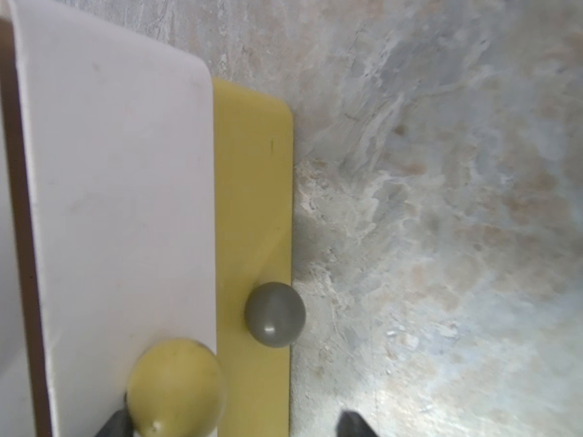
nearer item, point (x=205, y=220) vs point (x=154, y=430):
Point (x=154, y=430).
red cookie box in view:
No.
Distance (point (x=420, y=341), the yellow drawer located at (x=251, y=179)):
10 centimetres.
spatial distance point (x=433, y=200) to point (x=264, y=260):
8 centimetres.
